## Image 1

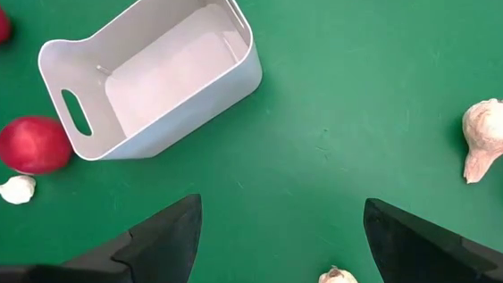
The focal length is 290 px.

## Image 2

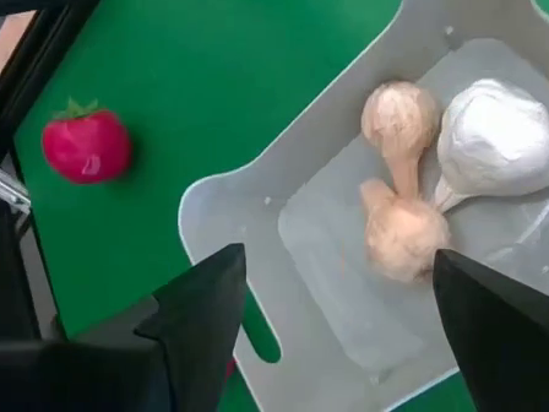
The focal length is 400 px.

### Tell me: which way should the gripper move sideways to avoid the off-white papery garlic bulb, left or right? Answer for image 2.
Left.

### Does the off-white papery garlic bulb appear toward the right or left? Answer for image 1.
Left.

